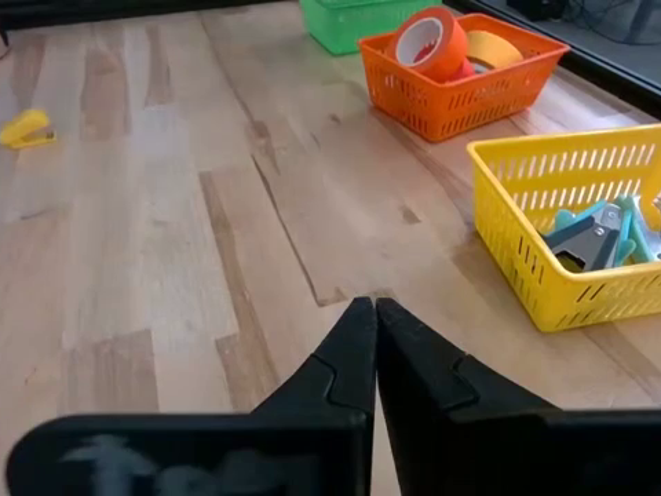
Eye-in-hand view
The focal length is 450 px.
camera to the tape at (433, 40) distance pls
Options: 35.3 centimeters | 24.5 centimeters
35.3 centimeters
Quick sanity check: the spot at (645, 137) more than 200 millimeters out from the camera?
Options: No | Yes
Yes
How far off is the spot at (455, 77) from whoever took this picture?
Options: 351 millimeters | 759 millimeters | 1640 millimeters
351 millimeters
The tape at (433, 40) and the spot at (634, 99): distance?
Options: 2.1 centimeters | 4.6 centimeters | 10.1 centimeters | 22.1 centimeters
22.1 centimeters
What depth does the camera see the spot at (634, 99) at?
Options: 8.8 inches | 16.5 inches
16.5 inches
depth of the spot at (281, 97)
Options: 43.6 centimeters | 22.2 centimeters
43.6 centimeters
